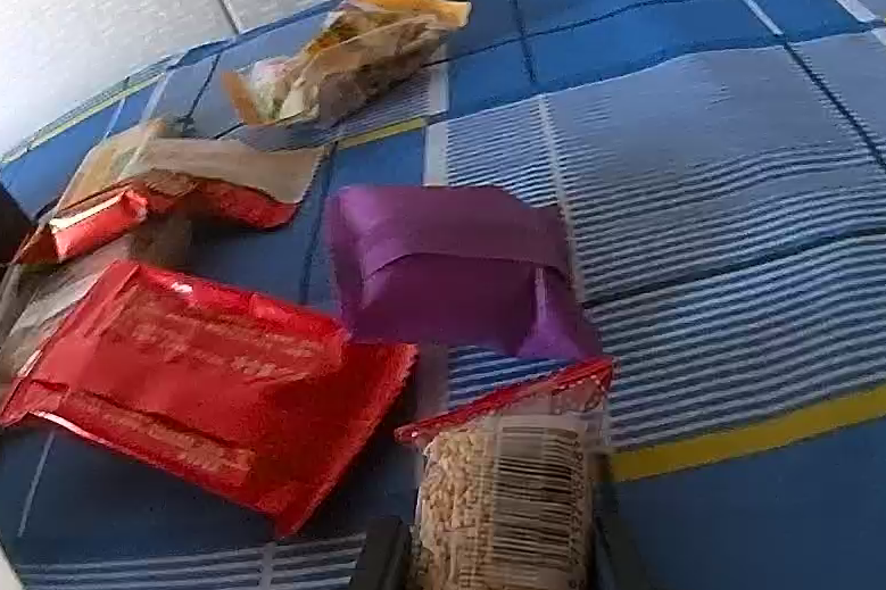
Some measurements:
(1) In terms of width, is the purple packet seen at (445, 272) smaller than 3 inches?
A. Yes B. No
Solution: A
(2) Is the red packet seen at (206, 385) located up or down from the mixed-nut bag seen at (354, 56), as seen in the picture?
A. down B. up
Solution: A
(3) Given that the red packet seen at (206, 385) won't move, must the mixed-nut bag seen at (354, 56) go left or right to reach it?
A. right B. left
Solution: B
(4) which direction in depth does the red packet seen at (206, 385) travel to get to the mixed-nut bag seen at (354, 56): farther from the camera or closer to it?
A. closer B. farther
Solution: B
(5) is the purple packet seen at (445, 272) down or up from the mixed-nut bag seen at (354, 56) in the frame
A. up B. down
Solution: B
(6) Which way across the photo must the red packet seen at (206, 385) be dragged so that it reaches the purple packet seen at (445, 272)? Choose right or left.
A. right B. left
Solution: A
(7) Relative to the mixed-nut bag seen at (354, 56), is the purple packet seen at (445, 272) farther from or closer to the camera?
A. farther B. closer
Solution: B
